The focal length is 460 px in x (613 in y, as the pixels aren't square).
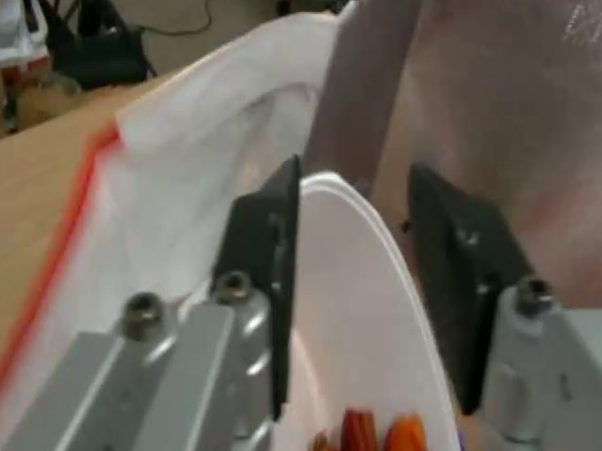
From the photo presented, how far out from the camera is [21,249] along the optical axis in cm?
47.5

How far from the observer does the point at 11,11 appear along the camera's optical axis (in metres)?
1.535

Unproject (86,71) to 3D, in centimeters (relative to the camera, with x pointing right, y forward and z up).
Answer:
(-85.1, 180.5, 46.3)

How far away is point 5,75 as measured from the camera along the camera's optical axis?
1.513 metres

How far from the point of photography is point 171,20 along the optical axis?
227.9 cm

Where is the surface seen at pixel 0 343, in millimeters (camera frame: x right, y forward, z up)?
(-271, 419, -80)

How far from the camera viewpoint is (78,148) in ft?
1.827

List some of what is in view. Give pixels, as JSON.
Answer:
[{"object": "bowl", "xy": [352, 310]}]

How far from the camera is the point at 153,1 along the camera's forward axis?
7.763 ft

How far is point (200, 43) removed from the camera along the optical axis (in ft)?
7.142

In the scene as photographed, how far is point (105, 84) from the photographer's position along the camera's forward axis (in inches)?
73.21
